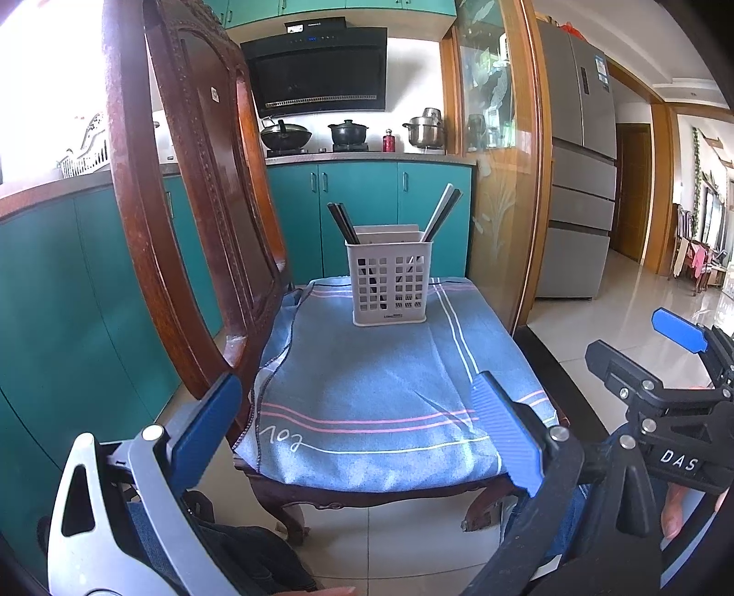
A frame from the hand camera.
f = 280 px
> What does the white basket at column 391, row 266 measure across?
13.3 cm wide.
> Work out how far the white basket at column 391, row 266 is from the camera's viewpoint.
Somewhere near 45.3 cm.
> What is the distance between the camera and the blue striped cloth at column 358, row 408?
About 32.4 cm.
